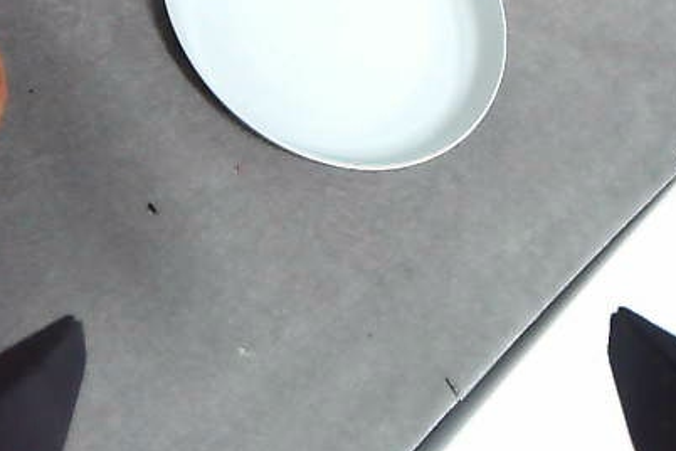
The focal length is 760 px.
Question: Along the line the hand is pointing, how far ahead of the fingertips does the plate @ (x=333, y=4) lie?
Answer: 0.295 m

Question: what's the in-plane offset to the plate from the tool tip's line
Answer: Left 0.009 m, then up 0.002 m

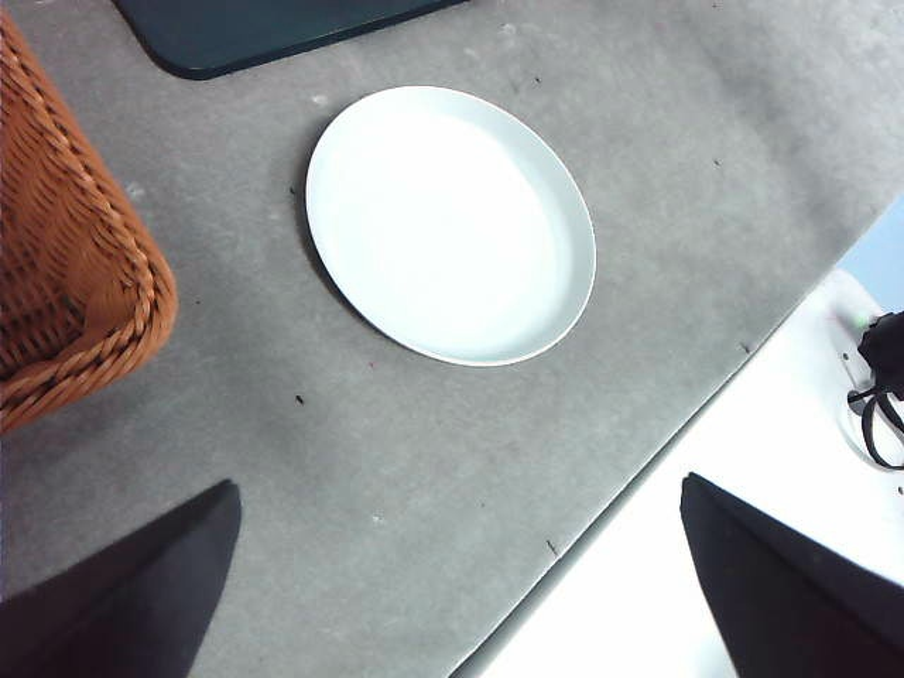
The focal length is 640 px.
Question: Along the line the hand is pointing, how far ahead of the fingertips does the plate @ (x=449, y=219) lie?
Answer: 0.298 m

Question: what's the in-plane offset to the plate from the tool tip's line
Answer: Left 0.009 m, then up 0.001 m

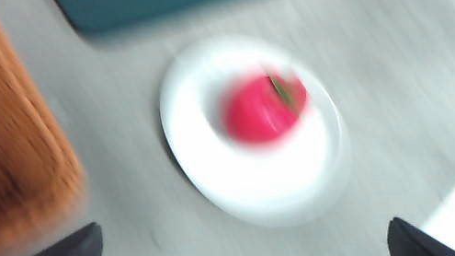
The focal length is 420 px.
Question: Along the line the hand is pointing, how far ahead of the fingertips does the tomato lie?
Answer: 0.233 m

